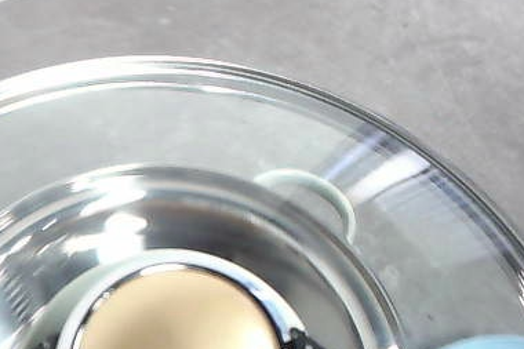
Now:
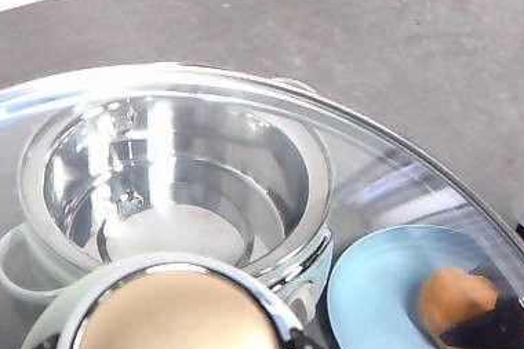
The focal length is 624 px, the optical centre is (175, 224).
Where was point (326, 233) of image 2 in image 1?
out of view
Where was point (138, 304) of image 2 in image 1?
moved
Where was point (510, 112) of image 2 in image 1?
out of view
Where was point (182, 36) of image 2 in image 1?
hidden
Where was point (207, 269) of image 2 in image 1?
moved
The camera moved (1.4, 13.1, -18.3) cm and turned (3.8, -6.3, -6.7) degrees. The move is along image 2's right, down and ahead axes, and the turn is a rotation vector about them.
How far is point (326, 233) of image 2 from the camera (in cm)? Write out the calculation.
Match in image 1: out of view, so can't triangulate
Depth ≈ 43.6 cm
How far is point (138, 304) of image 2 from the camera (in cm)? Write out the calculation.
Match in image 1: it moved, so can't triangulate
Depth ≈ 11.3 cm
